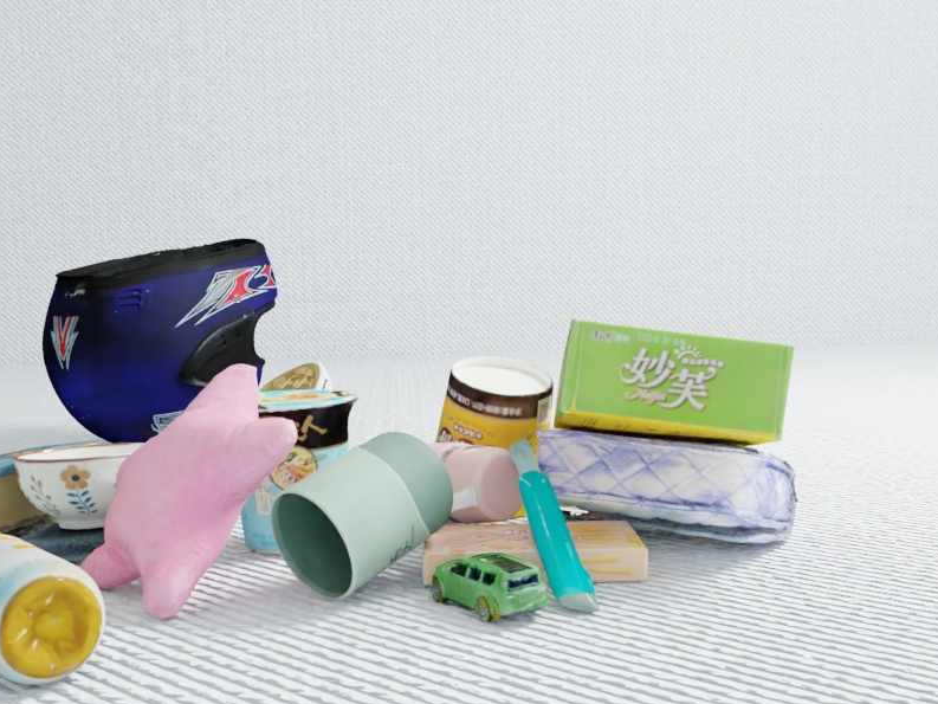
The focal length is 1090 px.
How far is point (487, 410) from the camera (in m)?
0.92
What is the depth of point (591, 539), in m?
0.78
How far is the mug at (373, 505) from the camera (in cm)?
75.5
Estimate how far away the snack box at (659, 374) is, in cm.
84.4
